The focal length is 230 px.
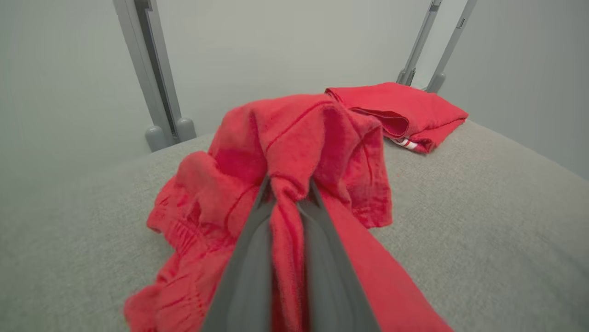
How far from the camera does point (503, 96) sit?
0.787 metres

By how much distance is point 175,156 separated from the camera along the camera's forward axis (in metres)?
0.244

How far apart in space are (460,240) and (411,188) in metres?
0.063

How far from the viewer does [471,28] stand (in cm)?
79.9

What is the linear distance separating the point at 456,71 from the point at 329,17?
2.052ft

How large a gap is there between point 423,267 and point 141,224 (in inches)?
8.75

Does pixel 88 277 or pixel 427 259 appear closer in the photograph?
pixel 88 277

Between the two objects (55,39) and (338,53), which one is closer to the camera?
(55,39)

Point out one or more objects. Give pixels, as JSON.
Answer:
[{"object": "garment", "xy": [299, 152]}]

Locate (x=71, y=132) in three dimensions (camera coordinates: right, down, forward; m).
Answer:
(-0.423, -0.054, 0.408)

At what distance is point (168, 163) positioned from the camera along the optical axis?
9.25 inches

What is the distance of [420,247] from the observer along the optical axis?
184mm

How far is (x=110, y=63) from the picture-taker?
38.7 centimetres

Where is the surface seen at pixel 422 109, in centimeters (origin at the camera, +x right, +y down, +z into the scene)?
(18.6, -7.4, 32.4)

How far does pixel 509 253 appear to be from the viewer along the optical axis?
0.193 metres

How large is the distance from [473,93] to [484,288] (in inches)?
38.16

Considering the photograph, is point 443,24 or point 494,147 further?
point 443,24

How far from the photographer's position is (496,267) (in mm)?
181
